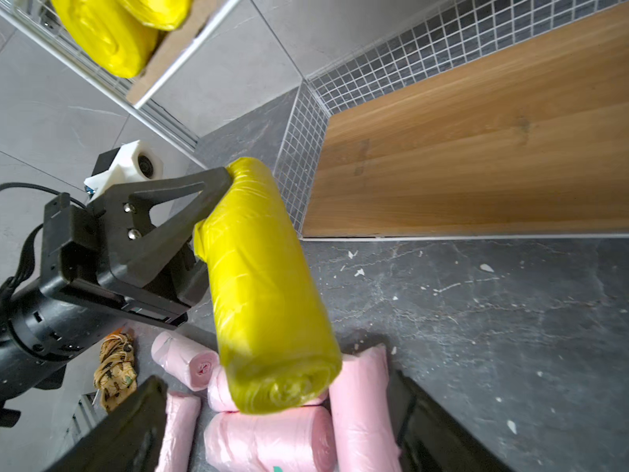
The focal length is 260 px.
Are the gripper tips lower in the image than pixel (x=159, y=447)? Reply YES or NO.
NO.
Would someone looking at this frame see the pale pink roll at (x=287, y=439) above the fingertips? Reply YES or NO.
NO.
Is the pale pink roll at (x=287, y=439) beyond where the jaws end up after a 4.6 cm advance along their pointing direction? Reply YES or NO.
YES
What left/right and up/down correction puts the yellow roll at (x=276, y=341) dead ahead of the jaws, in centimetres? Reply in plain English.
The sideways and vertical offset from the gripper's axis to the yellow roll at (x=276, y=341) is 0.3 cm left and 0.8 cm up.
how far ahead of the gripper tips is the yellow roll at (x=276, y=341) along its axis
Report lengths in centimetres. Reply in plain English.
The along-axis distance from the fingertips to the yellow roll at (x=276, y=341) works out to 1.2 cm.
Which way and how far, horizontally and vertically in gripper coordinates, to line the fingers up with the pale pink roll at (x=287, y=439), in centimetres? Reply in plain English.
Aligning the claw with the pale pink roll at (x=287, y=439) in the end effector's frame takes 0.3 cm right and 16.6 cm down.
